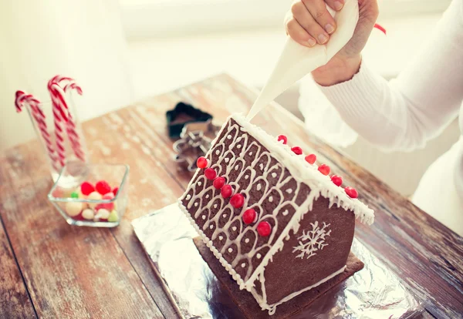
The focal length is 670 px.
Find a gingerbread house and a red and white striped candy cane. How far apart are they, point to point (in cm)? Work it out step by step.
Gingerbread house: pixel (272, 213), depth: about 78.8 cm
Red and white striped candy cane: pixel (38, 122), depth: about 100.6 cm
Difference across the image: about 35.9 cm
Depth difference = 100.6 - 78.8 = 21.8 cm
Total distance = sqrt(difference across the image^2 + depth difference^2) = sqrt(35.9^2 + 21.8^2) = 42.0 cm
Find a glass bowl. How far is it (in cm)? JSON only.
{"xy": [94, 199], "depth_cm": 95.5}
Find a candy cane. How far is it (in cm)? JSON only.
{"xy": [64, 115], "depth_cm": 100.7}
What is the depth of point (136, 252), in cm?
93.8
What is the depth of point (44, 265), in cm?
92.3
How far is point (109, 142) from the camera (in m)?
1.12
